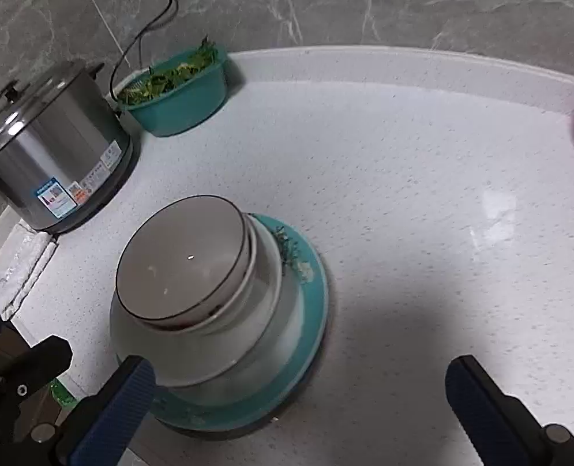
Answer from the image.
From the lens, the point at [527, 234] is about 26.7 cm away.
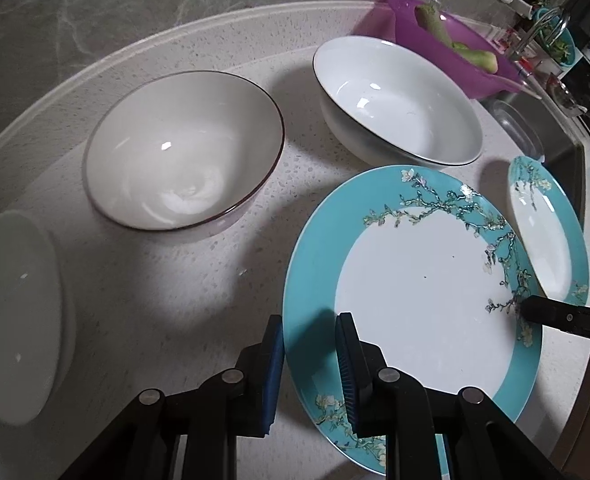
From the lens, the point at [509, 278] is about 15.6 cm away.
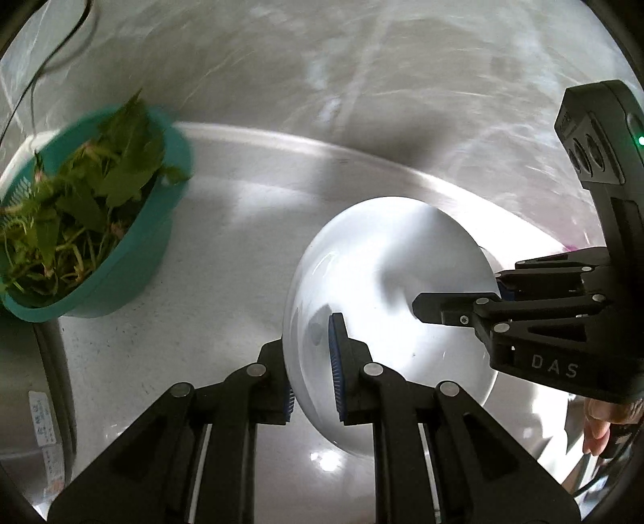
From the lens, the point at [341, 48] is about 10.4 cm away.
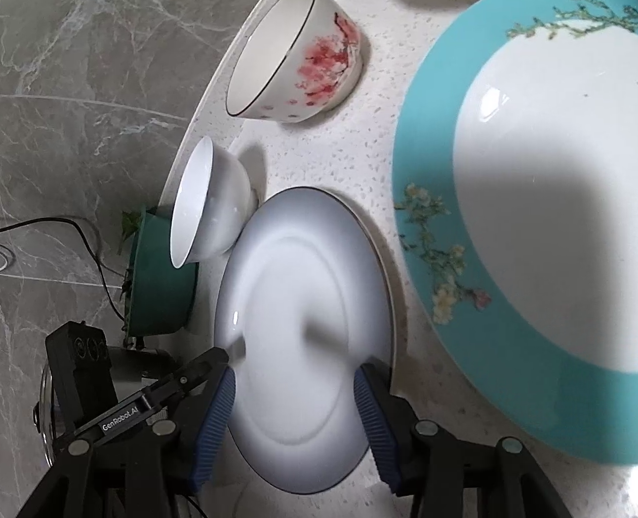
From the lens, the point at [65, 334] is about 16.6 cm away.
